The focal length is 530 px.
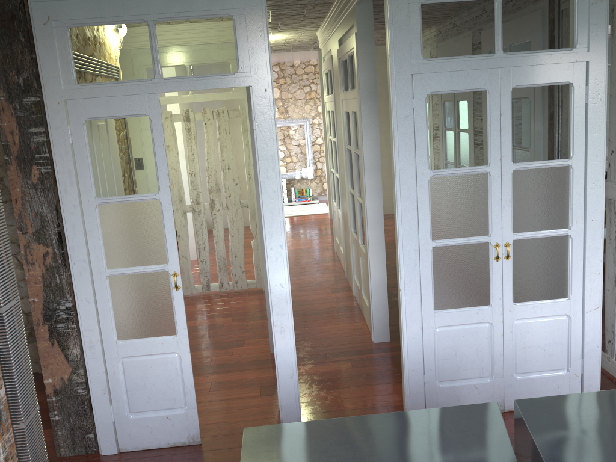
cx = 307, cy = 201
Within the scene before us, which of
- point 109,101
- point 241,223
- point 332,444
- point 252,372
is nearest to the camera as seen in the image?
point 332,444

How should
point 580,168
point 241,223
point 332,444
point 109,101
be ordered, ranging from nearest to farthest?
1. point 332,444
2. point 109,101
3. point 580,168
4. point 241,223

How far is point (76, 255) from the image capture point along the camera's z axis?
3099 millimetres

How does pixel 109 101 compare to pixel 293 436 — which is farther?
pixel 109 101

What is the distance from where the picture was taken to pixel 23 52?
2917mm

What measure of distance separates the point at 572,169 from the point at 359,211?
6.87 ft

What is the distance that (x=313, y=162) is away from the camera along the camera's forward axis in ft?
37.9

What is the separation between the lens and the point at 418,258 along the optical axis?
3.26 m

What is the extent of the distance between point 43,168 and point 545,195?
2959 mm

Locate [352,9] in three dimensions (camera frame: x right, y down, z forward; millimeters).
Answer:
(357, -1527, 4239)

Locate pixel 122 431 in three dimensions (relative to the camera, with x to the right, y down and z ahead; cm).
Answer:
(-116, 143, 332)

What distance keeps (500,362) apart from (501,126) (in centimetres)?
149

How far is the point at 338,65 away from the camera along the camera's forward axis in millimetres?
5332

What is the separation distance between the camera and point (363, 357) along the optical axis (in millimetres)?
4341

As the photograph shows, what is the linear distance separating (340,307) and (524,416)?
126 inches

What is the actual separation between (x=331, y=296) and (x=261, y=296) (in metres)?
0.78

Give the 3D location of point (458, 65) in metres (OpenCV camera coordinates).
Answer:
(0.86, -0.78, 3.04)

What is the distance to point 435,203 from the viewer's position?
320cm

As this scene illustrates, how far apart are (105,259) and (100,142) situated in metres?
0.69

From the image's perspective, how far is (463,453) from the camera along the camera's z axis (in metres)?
2.09

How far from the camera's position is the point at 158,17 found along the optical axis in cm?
291

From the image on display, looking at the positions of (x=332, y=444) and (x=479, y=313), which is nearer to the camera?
(x=332, y=444)

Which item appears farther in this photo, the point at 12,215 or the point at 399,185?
the point at 12,215
